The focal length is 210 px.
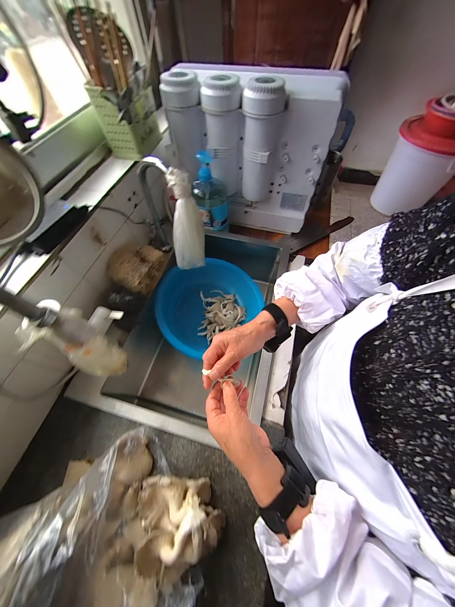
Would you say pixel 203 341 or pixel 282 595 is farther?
pixel 203 341

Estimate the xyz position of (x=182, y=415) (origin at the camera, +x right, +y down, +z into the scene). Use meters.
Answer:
(-0.132, 0.328, 0.606)

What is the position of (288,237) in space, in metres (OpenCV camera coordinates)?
(0.224, -0.240, 0.756)

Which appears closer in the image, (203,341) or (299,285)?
(299,285)

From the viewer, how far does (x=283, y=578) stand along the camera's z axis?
207mm

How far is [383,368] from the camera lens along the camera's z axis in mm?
204

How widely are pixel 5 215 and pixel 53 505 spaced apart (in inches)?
22.06

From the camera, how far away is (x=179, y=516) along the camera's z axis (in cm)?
32.6

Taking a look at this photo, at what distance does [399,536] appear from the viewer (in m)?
0.182

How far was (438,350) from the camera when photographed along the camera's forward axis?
16.1 centimetres

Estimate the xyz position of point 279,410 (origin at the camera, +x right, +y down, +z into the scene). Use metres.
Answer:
(0.115, 0.238, 0.460)

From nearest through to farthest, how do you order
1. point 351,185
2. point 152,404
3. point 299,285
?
point 299,285 → point 152,404 → point 351,185

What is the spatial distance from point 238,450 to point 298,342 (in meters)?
0.380

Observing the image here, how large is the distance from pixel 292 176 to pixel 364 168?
6.643 feet

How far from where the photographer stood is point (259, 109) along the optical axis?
479 mm

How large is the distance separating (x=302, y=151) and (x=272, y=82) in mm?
166

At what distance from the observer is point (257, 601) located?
1.055 ft

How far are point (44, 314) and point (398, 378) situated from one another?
336 mm

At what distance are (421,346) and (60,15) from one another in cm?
78.1

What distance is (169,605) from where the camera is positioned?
30.6 centimetres

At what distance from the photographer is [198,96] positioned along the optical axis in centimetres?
50.9

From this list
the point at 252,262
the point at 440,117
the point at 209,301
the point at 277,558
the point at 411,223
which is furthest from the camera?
the point at 440,117

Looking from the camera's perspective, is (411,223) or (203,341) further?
(203,341)
